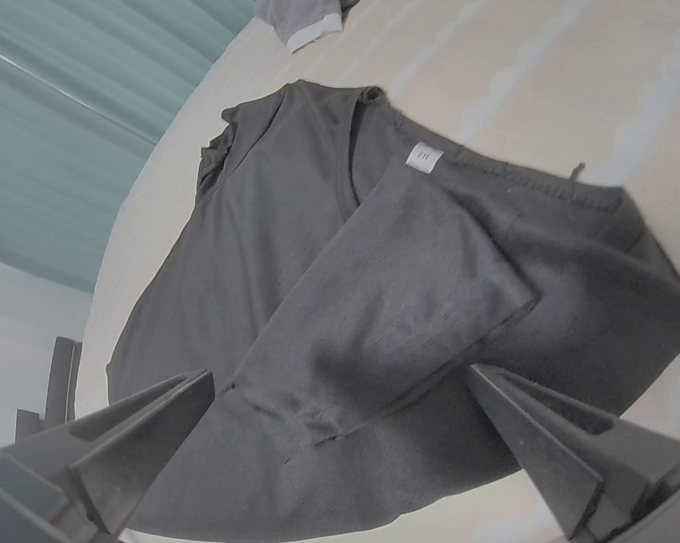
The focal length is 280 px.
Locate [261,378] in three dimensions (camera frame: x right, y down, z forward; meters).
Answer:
(-0.046, 0.064, 0.158)

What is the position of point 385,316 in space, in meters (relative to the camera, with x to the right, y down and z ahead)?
(0.021, 0.020, 0.125)

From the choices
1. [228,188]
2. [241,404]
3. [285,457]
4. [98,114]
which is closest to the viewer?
[285,457]

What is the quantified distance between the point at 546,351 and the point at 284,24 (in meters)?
0.47

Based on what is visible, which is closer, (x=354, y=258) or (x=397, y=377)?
(x=397, y=377)

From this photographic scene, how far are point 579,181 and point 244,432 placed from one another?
22.3 cm

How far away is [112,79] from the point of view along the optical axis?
99.1cm

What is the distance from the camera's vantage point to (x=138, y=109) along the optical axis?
117.5 centimetres

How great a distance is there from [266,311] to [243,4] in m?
1.65

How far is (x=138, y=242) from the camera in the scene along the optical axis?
56.6cm

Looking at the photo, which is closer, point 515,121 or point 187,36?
point 515,121

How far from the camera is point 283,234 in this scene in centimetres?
20.1

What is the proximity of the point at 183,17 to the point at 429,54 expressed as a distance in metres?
1.58

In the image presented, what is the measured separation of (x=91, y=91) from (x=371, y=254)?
6.113ft

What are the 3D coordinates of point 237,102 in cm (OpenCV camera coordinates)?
(-18.0, -29.0, 41.0)

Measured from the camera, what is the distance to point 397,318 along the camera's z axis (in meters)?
0.12

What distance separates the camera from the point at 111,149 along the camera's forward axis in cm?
126.5

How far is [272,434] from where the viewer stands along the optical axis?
0.15 m

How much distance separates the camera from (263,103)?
29.8cm

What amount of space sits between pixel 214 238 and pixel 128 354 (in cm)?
27.0

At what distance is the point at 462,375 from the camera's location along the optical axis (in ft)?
0.34

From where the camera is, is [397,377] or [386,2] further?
[386,2]

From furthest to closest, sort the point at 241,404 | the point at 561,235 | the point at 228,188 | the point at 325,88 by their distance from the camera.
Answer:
the point at 228,188, the point at 325,88, the point at 241,404, the point at 561,235
